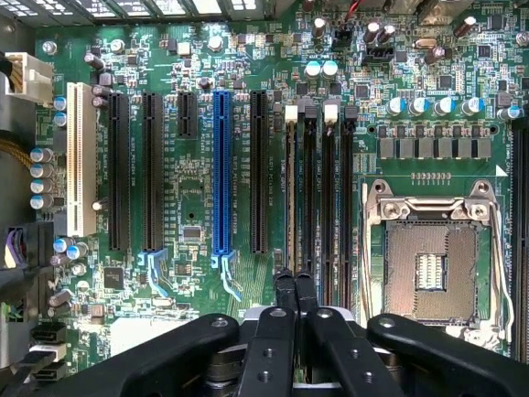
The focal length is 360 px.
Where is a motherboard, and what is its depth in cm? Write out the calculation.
Location: (230, 154)
Endpoints: (36, 180), (510, 160)
Size in the image = √((510 - 36)² + (180 - 160)²) = 474 px
True size ≈ 26.9 cm
Distance from the camera = focal length · true size / size in the image = 360 · 26.9 / 474 = 20.4 cm
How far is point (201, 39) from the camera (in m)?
0.208
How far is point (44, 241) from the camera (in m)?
0.207
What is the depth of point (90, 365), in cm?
21.5
